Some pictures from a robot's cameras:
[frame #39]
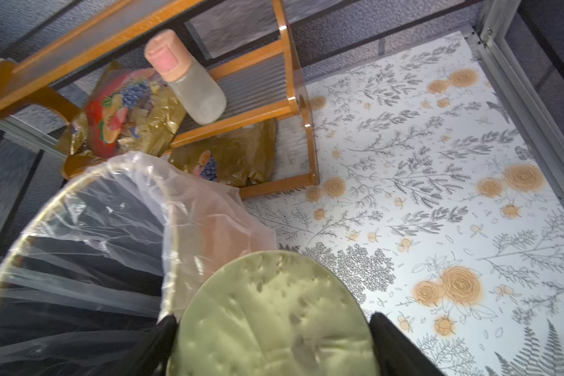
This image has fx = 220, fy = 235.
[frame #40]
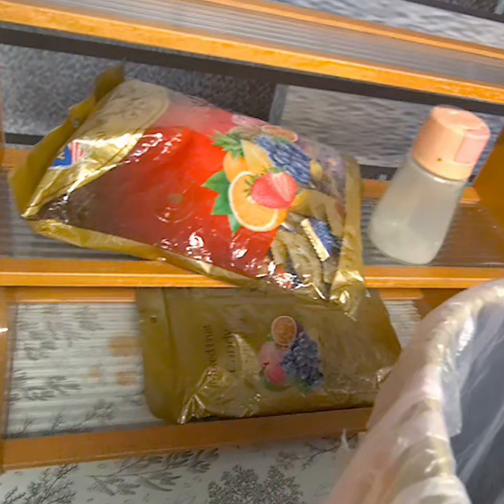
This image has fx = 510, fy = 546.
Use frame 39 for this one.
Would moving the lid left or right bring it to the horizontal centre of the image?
right
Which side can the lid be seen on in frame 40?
right
